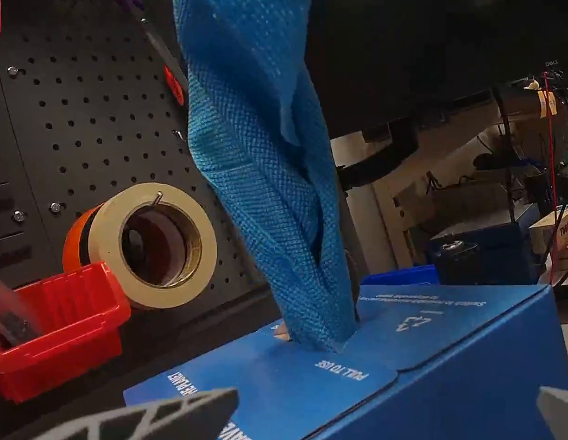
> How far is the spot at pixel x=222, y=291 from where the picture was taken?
In this image, the depth of the spot at pixel x=222, y=291 is roughly 60.8 cm.
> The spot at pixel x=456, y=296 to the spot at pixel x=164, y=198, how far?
A straight line from the spot at pixel x=456, y=296 to the spot at pixel x=164, y=198 would be 30.4 cm long.
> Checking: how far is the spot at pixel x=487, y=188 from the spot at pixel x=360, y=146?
Between the spot at pixel x=487, y=188 and the spot at pixel x=360, y=146, the distance is 38.9 cm.
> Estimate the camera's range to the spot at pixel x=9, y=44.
Along the camera's viewing axis, the spot at pixel x=9, y=44 is 49.4 cm out.
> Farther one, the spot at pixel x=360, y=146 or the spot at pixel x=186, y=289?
Of the spot at pixel x=360, y=146 and the spot at pixel x=186, y=289, the camera is farther from the spot at pixel x=360, y=146.
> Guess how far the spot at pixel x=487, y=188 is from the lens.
The camera sees the spot at pixel x=487, y=188 at a depth of 111.6 cm.
